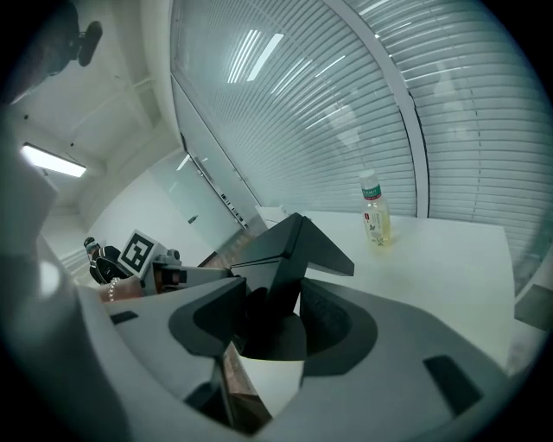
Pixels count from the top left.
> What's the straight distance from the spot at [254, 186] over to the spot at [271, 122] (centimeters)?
59.7
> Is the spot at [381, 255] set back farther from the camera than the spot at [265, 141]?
Nope
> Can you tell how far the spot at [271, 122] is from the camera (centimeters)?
49.2
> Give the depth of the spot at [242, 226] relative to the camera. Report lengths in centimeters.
302.8
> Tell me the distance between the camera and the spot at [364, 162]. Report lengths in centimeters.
35.5
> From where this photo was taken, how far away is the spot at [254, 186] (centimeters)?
104.4
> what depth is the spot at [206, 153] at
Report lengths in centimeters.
133.0
